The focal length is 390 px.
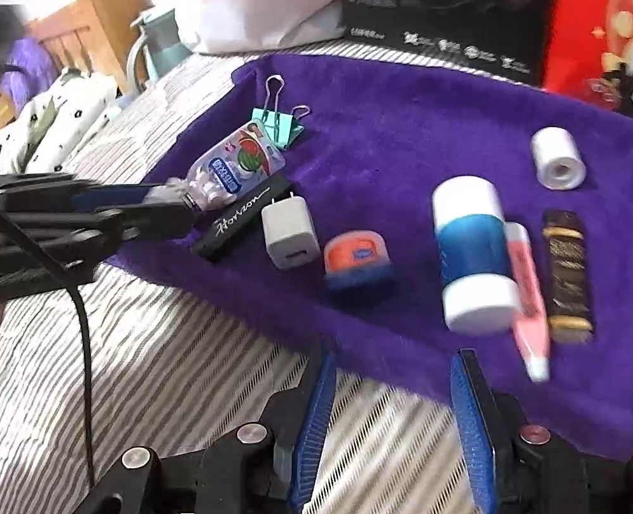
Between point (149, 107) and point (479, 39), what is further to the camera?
point (149, 107)

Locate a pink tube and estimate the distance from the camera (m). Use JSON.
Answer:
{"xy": [529, 305], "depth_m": 0.166}

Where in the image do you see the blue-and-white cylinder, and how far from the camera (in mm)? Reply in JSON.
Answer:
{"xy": [475, 254], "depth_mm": 164}

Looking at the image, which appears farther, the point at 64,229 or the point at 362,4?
the point at 362,4

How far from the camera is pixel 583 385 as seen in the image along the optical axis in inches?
5.63

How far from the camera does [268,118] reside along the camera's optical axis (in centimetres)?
28.8

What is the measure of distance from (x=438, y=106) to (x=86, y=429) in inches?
13.01

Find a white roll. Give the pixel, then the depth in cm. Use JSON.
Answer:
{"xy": [558, 158], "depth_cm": 19.3}

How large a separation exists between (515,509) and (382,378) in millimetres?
118

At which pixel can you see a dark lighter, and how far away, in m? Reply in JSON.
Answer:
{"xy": [567, 273], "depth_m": 0.171}

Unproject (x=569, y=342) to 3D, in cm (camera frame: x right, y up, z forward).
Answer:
(12.1, -4.3, 15.8)

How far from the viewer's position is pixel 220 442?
0.253 ft

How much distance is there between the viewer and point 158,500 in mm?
65

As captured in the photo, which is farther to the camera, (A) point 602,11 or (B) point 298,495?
(A) point 602,11

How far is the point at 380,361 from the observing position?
0.160 meters

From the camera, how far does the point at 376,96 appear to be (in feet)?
0.942

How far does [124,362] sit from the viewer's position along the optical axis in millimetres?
224

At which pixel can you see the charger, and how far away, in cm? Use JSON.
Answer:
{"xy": [289, 228], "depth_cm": 21.0}

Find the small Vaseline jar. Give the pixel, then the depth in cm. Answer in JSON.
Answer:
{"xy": [357, 260], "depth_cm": 19.5}

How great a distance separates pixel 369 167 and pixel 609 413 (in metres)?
0.205

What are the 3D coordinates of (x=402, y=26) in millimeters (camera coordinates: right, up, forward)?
(73, 223, 324)

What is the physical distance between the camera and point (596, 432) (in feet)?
0.375

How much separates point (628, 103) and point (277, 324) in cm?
29.4
